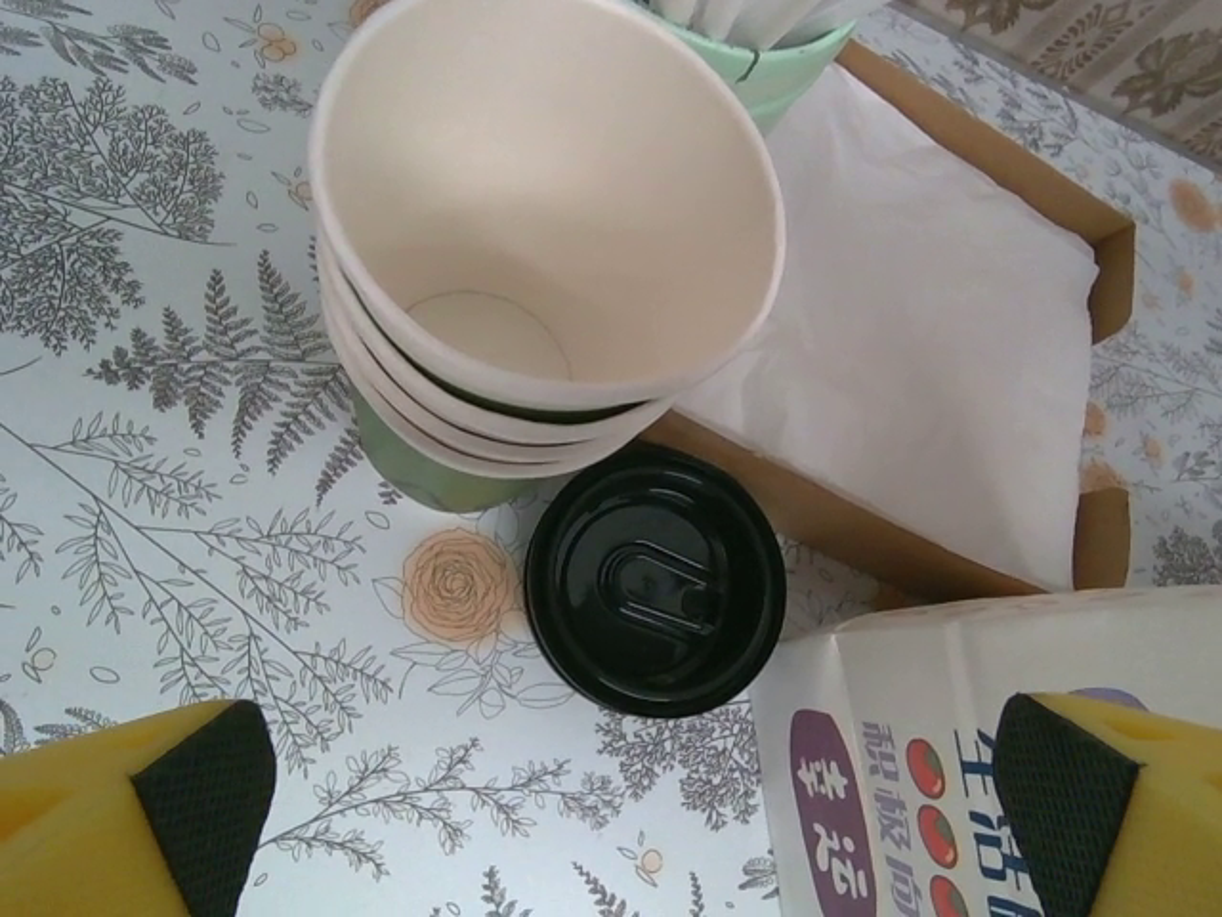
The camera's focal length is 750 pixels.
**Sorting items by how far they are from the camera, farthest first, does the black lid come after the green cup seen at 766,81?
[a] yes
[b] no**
[b]

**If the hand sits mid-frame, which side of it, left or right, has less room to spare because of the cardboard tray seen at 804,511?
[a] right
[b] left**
[a]

